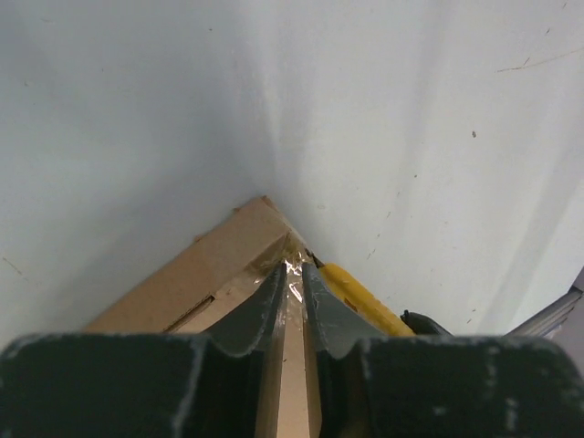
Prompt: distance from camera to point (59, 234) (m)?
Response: around 0.130 m

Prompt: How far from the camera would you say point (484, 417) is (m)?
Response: around 0.030 m

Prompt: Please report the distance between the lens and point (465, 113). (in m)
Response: around 0.218 m

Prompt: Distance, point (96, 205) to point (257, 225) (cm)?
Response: around 6.3 cm

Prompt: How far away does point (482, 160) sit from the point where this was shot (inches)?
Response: around 10.0 in

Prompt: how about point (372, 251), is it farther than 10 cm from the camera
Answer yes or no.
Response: yes

